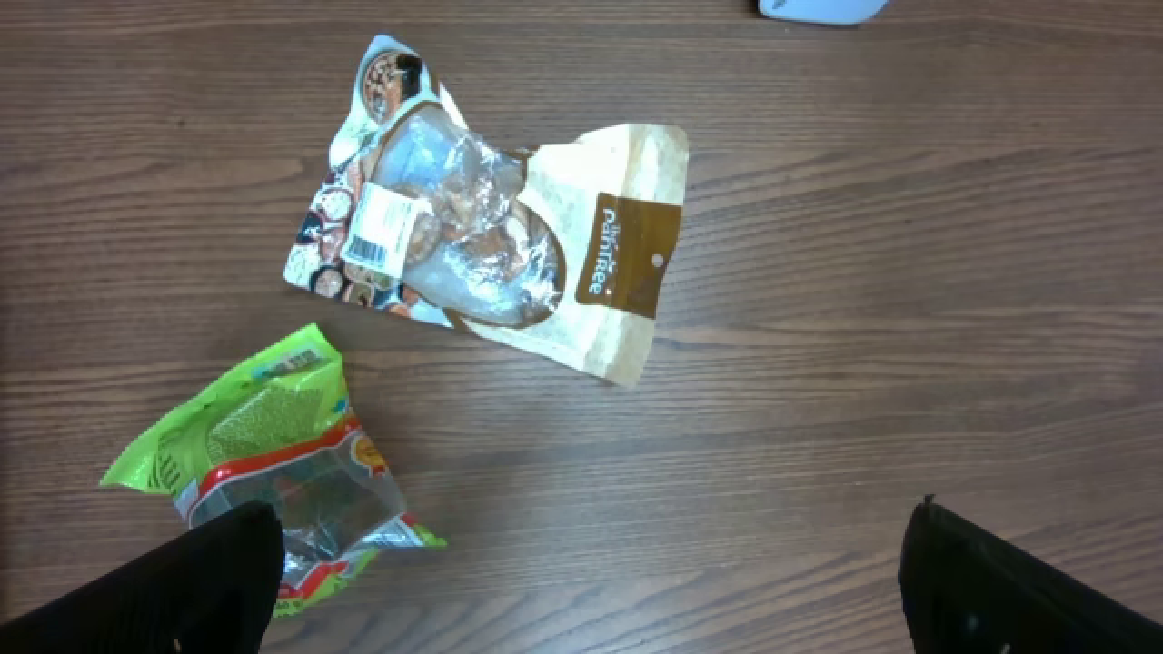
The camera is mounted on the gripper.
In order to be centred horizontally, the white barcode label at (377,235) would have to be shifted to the right.
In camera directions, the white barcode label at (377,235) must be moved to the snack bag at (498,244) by 7 cm right, 0 cm down and 1 cm forward.
